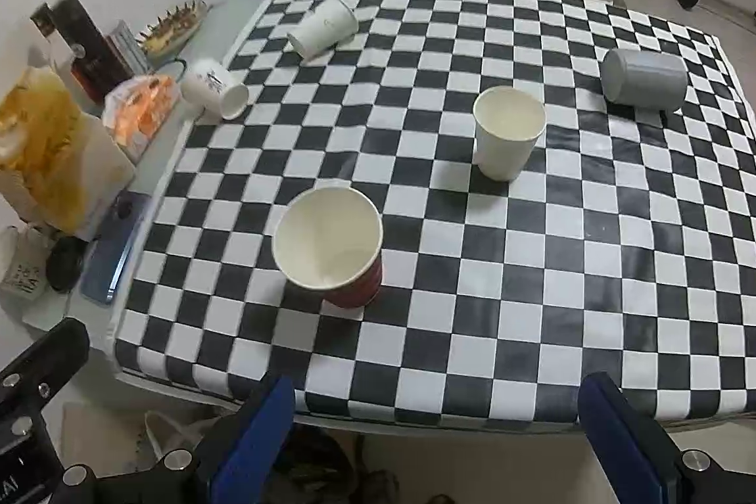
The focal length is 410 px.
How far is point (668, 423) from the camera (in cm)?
37.2
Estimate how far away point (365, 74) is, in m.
0.526
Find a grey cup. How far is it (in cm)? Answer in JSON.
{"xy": [644, 77], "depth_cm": 44.0}
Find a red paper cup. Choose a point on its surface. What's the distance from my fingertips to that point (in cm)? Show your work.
Where the fingertips would meet: pixel (437, 378), depth: about 12.9 cm
Red paper cup: pixel (334, 246), depth: about 34.6 cm
Ahead = object depth - fingertip depth = 34.6 - 12.9 = 21.7 cm
Right of the fingertips: about -8.8 cm
Down from the fingertips: about -5.4 cm
Total distance = sqrt(ahead^2 + right^2 + down^2) = sqrt(21.7^2 + (-8.8)^2 + (-5.4)^2) = 24.0 cm
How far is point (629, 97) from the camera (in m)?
0.471
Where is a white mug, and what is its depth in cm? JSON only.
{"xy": [215, 85], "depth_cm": 45.9}
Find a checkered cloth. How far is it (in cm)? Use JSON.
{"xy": [570, 246], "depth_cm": 42.9}
